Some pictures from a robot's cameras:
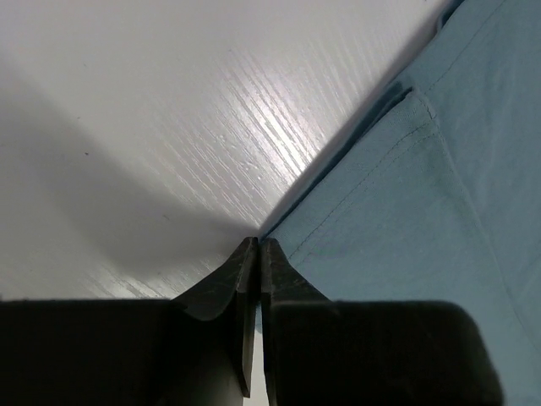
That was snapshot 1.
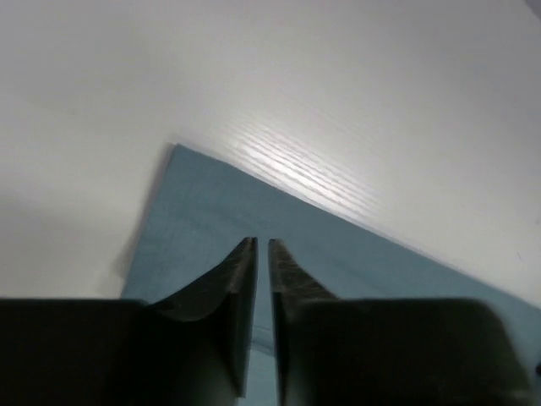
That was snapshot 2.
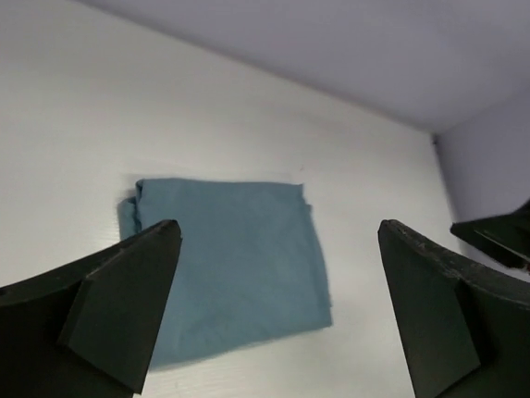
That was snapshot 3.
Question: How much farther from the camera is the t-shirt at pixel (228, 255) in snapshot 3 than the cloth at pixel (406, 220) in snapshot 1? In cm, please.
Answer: 32

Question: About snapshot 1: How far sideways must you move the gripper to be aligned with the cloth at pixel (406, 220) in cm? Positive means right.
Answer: +8

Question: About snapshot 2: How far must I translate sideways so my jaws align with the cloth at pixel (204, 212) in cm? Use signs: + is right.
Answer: -5

